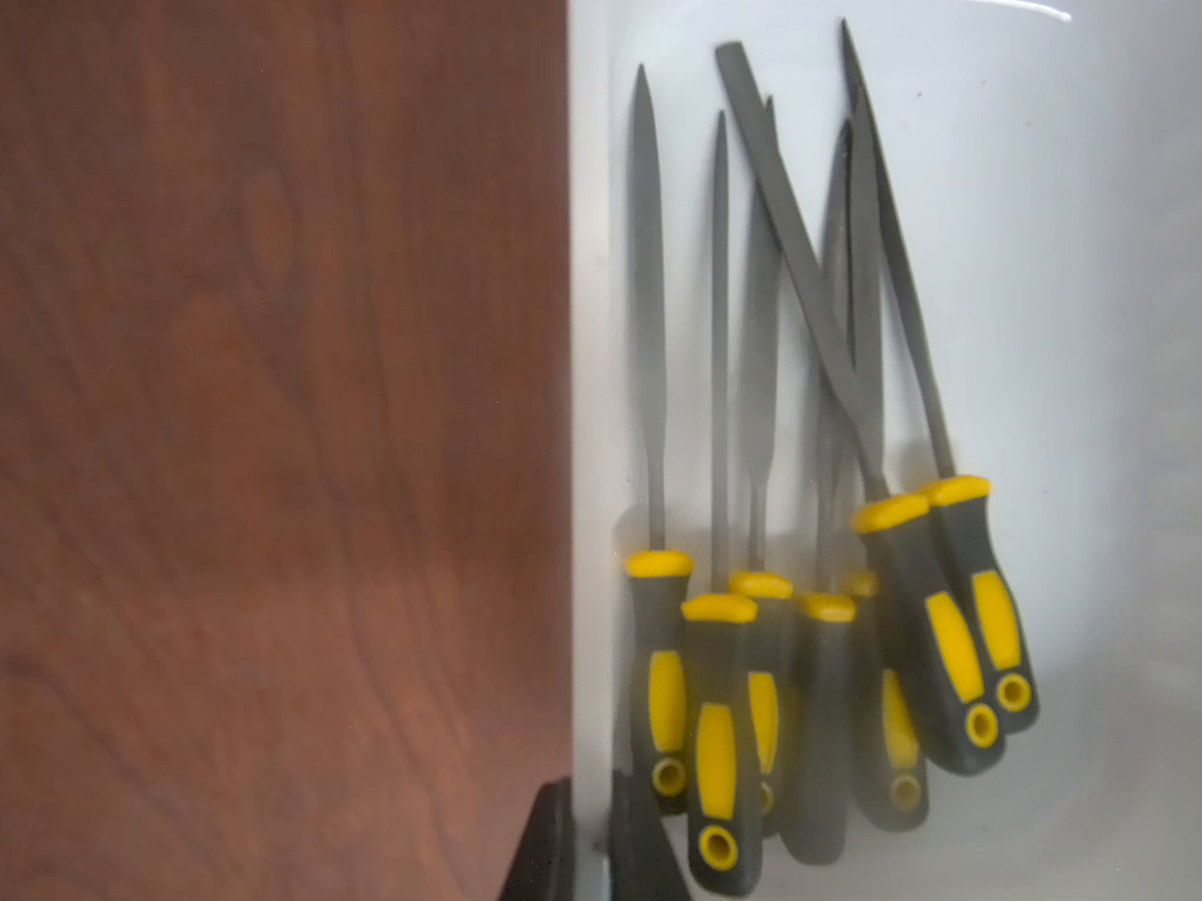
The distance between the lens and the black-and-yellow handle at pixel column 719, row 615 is 12.8 cm.
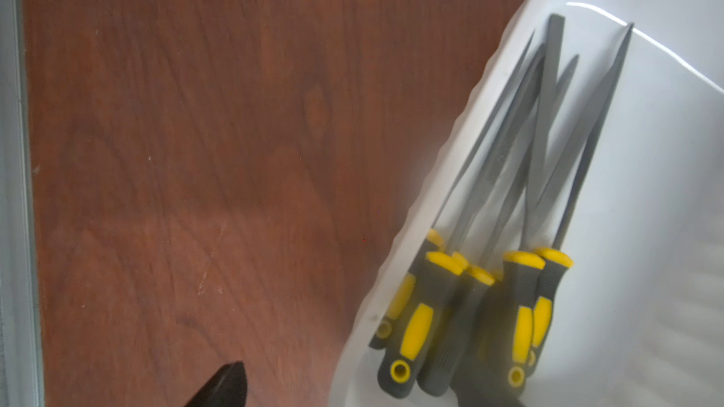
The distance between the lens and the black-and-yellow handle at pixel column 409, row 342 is 14.0 cm.
